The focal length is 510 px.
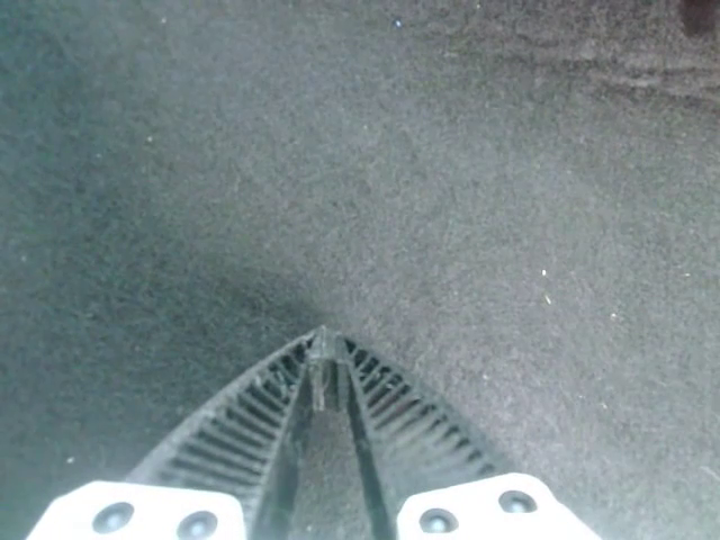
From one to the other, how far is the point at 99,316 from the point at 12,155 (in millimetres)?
52

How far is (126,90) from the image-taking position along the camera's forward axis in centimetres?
14.6

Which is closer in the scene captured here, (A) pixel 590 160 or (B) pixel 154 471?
(B) pixel 154 471

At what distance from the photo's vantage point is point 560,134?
16.1 cm

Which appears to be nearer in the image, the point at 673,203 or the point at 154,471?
the point at 154,471

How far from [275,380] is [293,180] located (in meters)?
0.065

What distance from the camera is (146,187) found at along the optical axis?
14.3 centimetres

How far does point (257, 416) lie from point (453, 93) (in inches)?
4.48

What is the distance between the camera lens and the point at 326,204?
14.9 cm

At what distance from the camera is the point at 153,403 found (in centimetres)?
13.4

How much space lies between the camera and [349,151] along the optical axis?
152mm

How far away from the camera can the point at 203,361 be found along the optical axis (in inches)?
5.34

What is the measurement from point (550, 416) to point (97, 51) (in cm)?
16.8

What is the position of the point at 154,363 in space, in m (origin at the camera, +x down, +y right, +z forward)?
(0.025, -0.059, 0.135)

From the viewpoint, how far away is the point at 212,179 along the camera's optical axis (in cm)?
14.6

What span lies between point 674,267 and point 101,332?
0.168 meters

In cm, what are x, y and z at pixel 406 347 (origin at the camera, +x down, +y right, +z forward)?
(2.2, 0.9, 14.5)

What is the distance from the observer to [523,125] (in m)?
0.160

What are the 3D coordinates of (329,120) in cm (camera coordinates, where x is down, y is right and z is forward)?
(-4.5, -1.4, 15.2)
